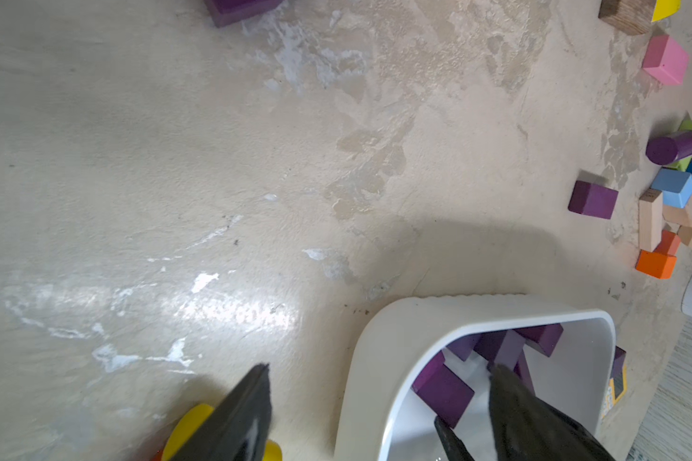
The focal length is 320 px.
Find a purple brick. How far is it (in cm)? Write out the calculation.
Position in the image: (445, 392)
Opposite edges: (429, 379), (464, 411)
Size in pixels = √((464 - 429)² + (411 - 379)²) = 47 px
Real size ≈ 3.4 cm
Distance from the camera = focal length · real size / size in pixels = 320 · 3.4 / 47 = 23.1 cm
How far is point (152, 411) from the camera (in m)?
0.162
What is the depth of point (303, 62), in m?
0.160
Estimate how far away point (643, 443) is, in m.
0.662
